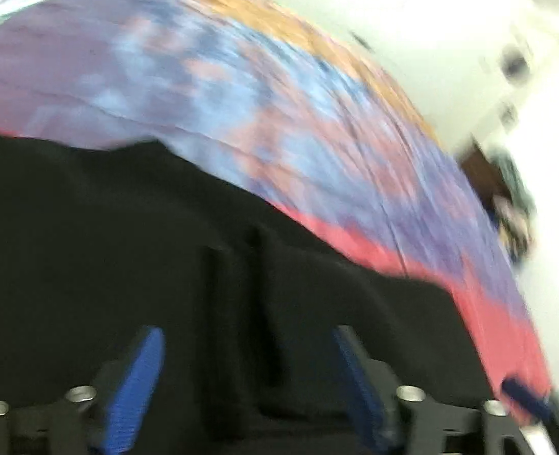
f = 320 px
The image puts point <78, 255> at a depth of 0.16 metres.
The image puts point <454, 128> at a depth of 2.48 metres.
The image puts point <38, 404> at a depth of 0.10 metres.
The image puts point <65, 214> at a depth of 0.16 metres.
The image puts point <296, 404> at a depth of 0.17 metres.
